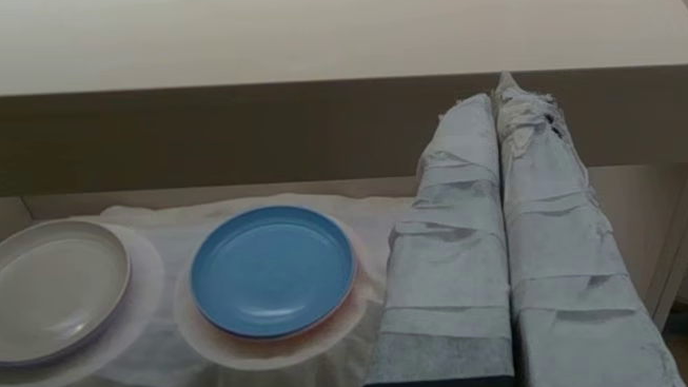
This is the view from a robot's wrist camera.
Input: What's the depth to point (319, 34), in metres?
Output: The depth is 0.496 metres.
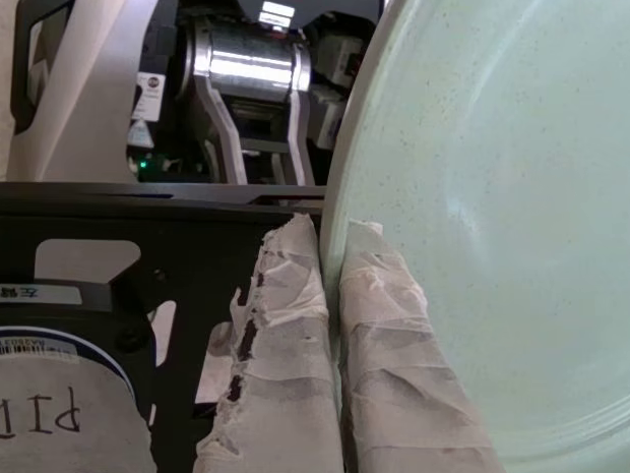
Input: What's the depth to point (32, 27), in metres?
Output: The depth is 0.742 metres.
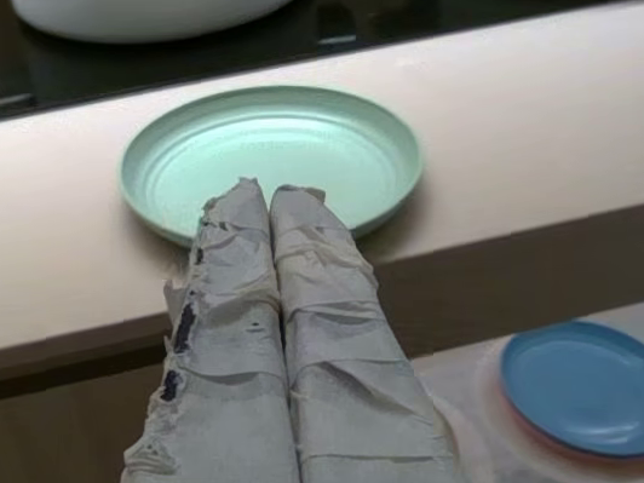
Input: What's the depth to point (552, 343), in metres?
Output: The depth is 0.986 metres.
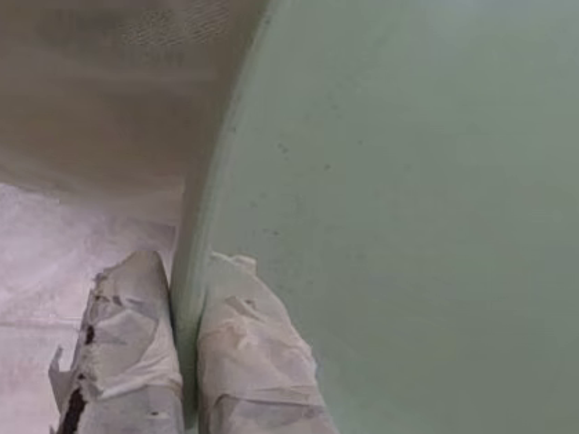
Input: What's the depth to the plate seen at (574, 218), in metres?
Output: The depth is 0.192 metres.
